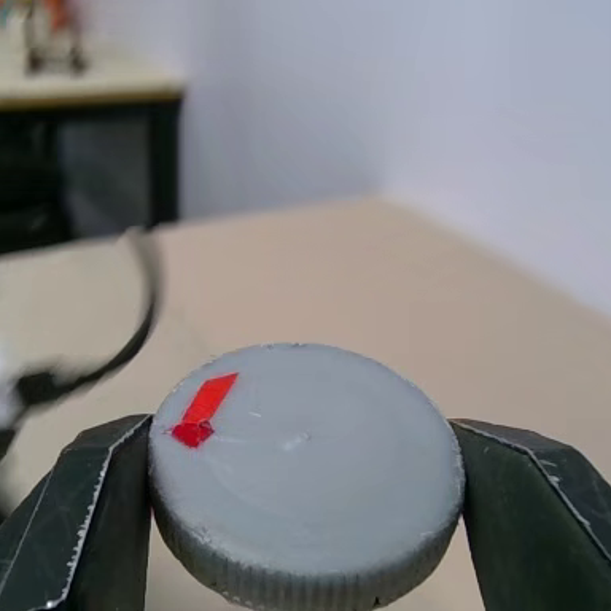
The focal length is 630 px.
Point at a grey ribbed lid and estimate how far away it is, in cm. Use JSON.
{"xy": [309, 467], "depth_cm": 9.2}
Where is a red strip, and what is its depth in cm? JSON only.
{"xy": [191, 430], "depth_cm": 9.7}
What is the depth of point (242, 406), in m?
0.102
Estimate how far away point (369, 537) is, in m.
0.083
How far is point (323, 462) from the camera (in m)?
0.093
